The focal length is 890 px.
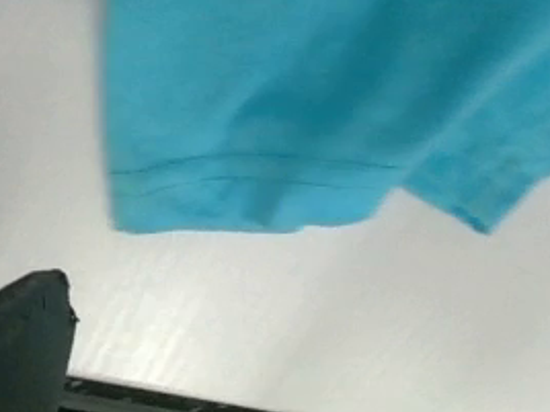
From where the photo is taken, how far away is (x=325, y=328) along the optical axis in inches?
11.35

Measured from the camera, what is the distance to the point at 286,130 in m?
0.237

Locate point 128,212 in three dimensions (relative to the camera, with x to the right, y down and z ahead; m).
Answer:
(-0.039, 0.002, 0.243)

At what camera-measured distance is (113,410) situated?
293 millimetres

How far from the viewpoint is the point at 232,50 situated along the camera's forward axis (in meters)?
0.219

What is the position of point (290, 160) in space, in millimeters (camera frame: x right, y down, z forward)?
(4, -12, 243)

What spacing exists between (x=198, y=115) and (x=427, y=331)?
0.391 ft

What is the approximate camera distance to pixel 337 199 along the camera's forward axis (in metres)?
0.254

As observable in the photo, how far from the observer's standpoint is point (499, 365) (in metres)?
0.318

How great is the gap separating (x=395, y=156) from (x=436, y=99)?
2.1 cm

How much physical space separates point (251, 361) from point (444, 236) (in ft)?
0.244

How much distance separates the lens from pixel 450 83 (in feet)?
0.778

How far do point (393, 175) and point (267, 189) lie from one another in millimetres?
37

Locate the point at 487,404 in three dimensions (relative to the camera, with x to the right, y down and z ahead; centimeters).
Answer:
(8.0, 7.5, 33.1)

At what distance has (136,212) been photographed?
9.56 inches

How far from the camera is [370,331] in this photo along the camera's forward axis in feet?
0.960

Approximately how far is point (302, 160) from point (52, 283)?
110 mm
